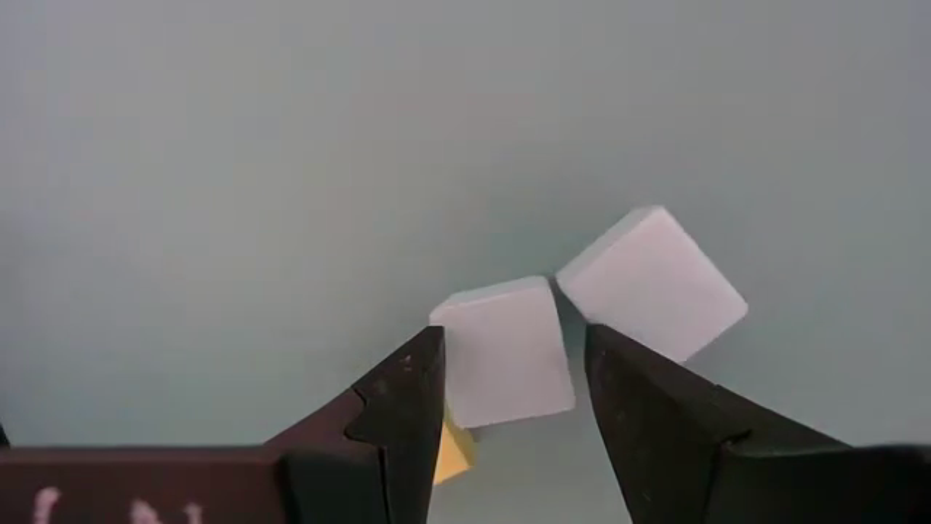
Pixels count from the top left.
1. Looking at this image, would you say the yellow scrap at (454, 454) sits more than 0.02 m from the gripper's fingertips in a direct line? (yes/no)
yes
2. The yellow scrap at (454, 454) doesn't move. Which direction in the frame, up or down, does the pale block at (501, 370) have to travel to reach it?
down
